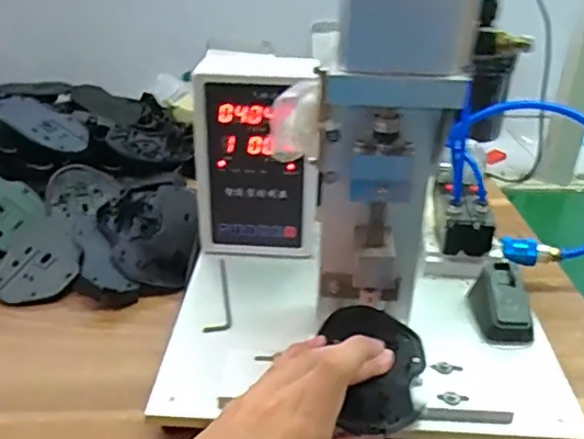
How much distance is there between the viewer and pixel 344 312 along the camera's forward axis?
44.7cm

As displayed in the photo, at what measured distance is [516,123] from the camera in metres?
1.032

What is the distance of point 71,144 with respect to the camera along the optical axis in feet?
2.382

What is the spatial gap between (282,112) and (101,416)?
0.257m

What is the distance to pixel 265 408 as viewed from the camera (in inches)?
13.23

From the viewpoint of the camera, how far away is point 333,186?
41.0 cm

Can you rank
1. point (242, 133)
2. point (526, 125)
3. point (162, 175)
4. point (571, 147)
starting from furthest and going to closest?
point (526, 125) > point (571, 147) > point (162, 175) > point (242, 133)

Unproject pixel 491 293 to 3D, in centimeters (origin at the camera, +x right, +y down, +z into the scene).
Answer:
(16.3, 6.1, 50.0)

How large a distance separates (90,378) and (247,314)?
0.137 m

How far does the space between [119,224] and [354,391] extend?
0.345 meters

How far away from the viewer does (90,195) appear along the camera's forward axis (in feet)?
2.195

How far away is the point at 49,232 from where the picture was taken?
2.023 feet

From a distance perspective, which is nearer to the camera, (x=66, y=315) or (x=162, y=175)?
(x=66, y=315)

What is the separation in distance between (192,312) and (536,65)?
25.64 inches

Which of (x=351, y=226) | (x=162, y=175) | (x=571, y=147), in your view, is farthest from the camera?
(x=571, y=147)

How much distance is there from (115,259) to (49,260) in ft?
0.222

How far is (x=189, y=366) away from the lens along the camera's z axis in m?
0.455

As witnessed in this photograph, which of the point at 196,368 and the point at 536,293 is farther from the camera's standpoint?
the point at 536,293

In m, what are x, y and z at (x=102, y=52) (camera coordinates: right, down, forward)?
(-0.492, -0.434, 1.586)

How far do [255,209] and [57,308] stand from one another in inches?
8.00

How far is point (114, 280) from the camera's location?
56.2 centimetres

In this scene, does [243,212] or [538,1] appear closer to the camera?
[243,212]

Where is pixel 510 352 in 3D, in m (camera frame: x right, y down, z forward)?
(0.172, 0.105, 0.482)
